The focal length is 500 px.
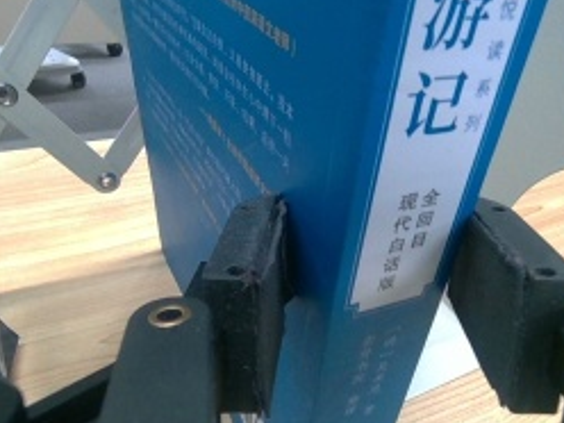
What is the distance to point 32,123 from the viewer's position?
0.721 feet

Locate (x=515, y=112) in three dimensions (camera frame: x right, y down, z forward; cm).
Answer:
(9.9, -4.2, 20.2)

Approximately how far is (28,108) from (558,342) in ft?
0.711

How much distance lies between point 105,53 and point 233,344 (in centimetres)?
221.6

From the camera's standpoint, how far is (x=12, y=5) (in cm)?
121.6

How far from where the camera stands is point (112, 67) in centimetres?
202.8

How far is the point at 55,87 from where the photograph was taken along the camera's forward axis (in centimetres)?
182.6

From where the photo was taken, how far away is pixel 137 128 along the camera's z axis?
24.5cm

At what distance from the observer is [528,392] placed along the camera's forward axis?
75 millimetres

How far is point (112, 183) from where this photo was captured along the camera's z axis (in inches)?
9.88

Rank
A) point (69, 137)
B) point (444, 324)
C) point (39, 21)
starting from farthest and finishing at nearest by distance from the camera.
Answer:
point (444, 324) > point (69, 137) > point (39, 21)

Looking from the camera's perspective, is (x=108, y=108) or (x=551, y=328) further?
(x=108, y=108)

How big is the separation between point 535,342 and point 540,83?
5.94 inches

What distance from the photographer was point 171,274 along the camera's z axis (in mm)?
268

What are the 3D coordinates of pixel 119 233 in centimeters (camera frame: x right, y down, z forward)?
(-9.3, 1.2, 29.2)

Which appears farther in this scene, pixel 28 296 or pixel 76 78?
pixel 76 78

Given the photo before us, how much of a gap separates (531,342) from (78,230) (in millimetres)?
267
